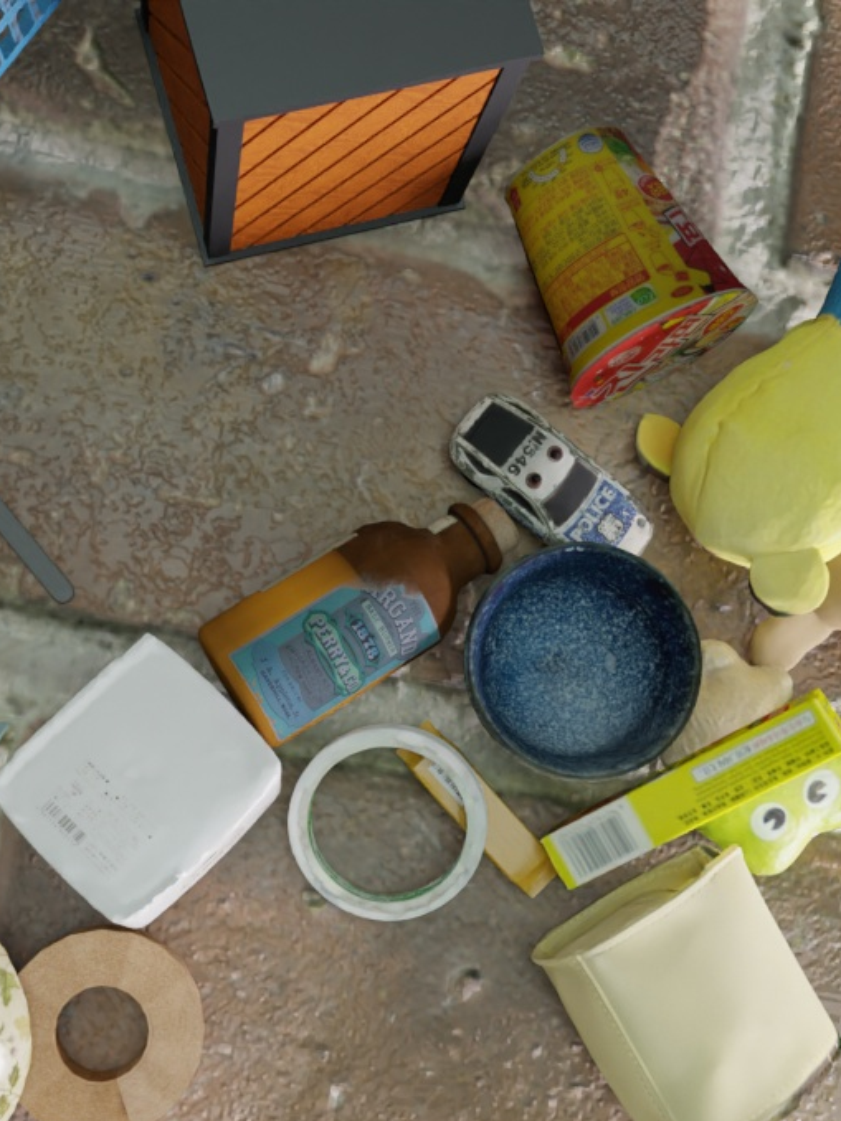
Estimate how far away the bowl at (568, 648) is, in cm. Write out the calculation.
Endpoints: (463, 660), (702, 660)
True size ≈ 11.6 cm
Size in pixels = 702 − 463 = 239 px
Focal length ≈ 1520 px
Depth = focal length × true size ÷ size in pixels = 1520 × 11.6 ÷ 239 = 73.8 cm
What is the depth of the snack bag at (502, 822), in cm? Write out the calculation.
Endpoints: (404, 750), (537, 894)
True size ≈ 9.6 cm
Size in pixels = √((537 − 404)² + (894 − 750)²) = 196 px
Depth = focal length × true size ÷ size in pixels = 1520 × 9.6 ÷ 196 = 74.4 cm
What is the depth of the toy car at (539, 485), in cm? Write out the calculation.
Endpoints: (468, 410), (640, 554)
True size ≈ 11.3 cm
Size in pixels = √((640 − 468)² + (554 − 410)²) = 224 px
Depth = focal length × true size ÷ size in pixels = 1520 × 11.3 ÷ 224 = 76.7 cm
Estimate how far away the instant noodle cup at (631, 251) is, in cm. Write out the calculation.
Endpoints: (561, 139), (672, 367)
True size ≈ 12.6 cm
Size in pixels = √((672 − 561)² + (367 − 139)²) = 254 px
Depth = focal length × true size ÷ size in pixels = 1520 × 12.6 ÷ 254 = 75.4 cm
